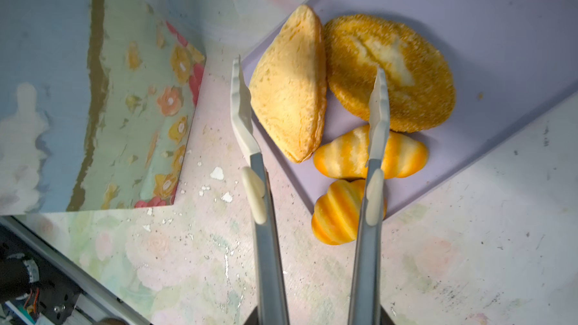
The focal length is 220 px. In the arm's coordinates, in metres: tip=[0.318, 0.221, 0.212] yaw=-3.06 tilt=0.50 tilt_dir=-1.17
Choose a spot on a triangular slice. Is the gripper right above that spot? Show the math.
Triangular slice: pixel (291, 95)
Going straight down, the gripper lands at: (312, 315)
Gap right in the image ≈ -0.048 m
Gap up in the image ≈ 0.150 m
Image right, in the arm's axes = (cos(yaw), sin(yaw)) = (cos(-3.06), sin(-3.06)) = (-0.997, -0.082)
Image up, in the arm's axes = (-sin(yaw), cos(yaw)) = (0.082, -0.997)
Move = gap right × image right + gap up × image up = -0.048 × (-0.997, -0.082) + 0.150 × (0.082, -0.997) = (0.060, -0.146) m
Target = tip + move = (0.318, 0.221) + (0.060, -0.146) = (0.378, 0.075) m
Length of the move = √(0.060² + (-0.146)²) = 0.158 m
Lined up (within 0.02 m)? 0.158 ≥ 0.02, so no
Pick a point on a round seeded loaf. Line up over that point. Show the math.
Round seeded loaf: pixel (412, 88)
Going straight down, the gripper lands at: (312, 315)
Gap right in the image ≈ 0.078 m
Gap up in the image ≈ 0.147 m
Image right, in the arm's axes = (cos(yaw), sin(yaw)) = (cos(-3.06), sin(-3.06)) = (-0.997, -0.082)
Image up, in the arm's axes = (-sin(yaw), cos(yaw)) = (0.082, -0.997)
Move = gap right × image right + gap up × image up = 0.078 × (-0.997, -0.082) + 0.147 × (0.082, -0.997) = (-0.066, -0.153) m
Target = tip + move = (0.318, 0.221) + (-0.066, -0.153) = (0.252, 0.068) m
Length of the move = √((-0.066)² + (-0.153)²) = 0.167 m
Lined up before the move (within 0.02 m)? 0.167 ≥ 0.02, so no
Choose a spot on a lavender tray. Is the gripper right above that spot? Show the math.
Lavender tray: pixel (502, 55)
Going straight down, the gripper lands at: (312, 315)
Gap right in the image ≈ 0.189 m
Gap up in the image ≈ 0.196 m
Image right, in the arm's axes = (cos(yaw), sin(yaw)) = (cos(-3.06), sin(-3.06)) = (-0.997, -0.082)
Image up, in the arm's axes = (-sin(yaw), cos(yaw)) = (0.082, -0.997)
Move = gap right × image right + gap up × image up = 0.189 × (-0.997, -0.082) + 0.196 × (0.082, -0.997) = (-0.172, -0.211) m
Target = tip + move = (0.318, 0.221) + (-0.172, -0.211) = (0.146, 0.010) m
Length of the move = √((-0.172)² + (-0.211)²) = 0.272 m
Lined up (within 0.02 m)? 0.272 ≥ 0.02, so no
